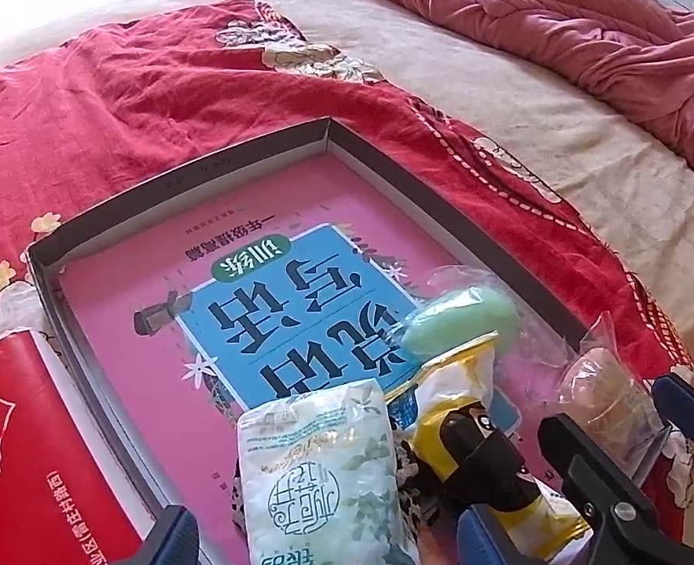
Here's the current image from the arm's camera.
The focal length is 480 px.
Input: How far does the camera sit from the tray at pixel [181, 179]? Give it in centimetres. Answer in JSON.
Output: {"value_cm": 28.7}
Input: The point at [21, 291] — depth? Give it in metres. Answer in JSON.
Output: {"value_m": 0.249}
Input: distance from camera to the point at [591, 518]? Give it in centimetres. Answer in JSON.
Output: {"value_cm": 12.0}
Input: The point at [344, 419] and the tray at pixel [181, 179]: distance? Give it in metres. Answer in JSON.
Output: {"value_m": 0.200}
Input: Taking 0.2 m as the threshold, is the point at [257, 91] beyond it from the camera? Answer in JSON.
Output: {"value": true}
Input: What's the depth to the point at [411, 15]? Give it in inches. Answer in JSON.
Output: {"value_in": 25.4}
